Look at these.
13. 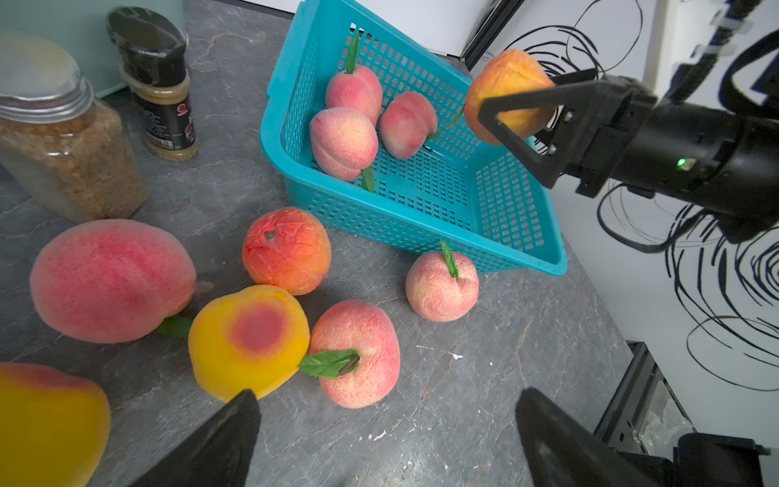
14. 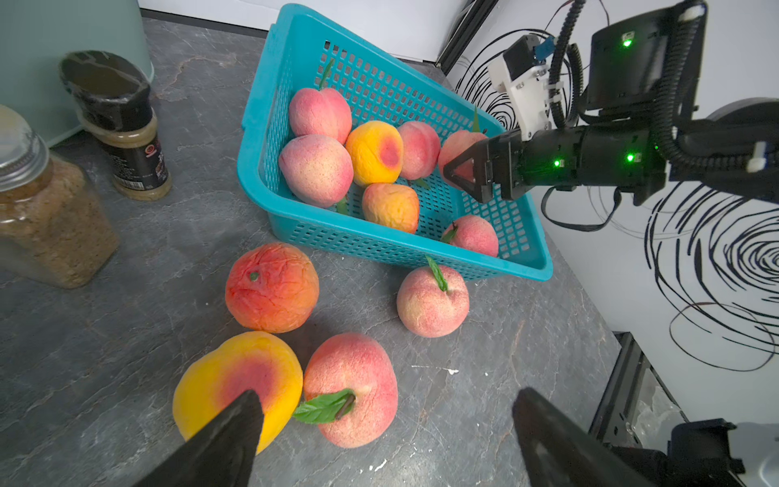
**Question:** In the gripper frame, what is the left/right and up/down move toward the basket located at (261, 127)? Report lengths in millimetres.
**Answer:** Left: 96 mm, up: 70 mm

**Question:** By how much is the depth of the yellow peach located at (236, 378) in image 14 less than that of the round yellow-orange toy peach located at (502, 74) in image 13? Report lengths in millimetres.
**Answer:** 42 mm

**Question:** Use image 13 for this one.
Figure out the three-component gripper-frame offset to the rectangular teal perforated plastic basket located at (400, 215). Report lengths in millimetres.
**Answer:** Right: 12 mm, up: 7 mm, forward: 151 mm

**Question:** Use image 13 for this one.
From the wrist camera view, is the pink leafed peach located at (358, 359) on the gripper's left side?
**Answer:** Yep

